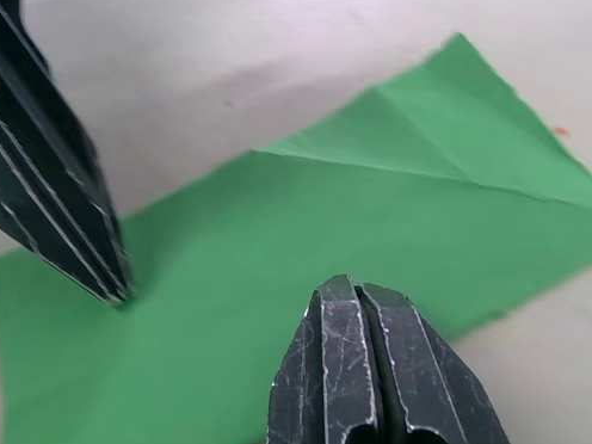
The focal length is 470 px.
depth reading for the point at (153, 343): 0.111m
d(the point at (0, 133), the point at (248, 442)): 0.088m
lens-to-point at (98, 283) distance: 0.110m
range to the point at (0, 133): 0.110m
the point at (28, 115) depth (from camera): 0.111m
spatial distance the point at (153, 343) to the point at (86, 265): 0.024m
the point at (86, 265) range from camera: 0.109m
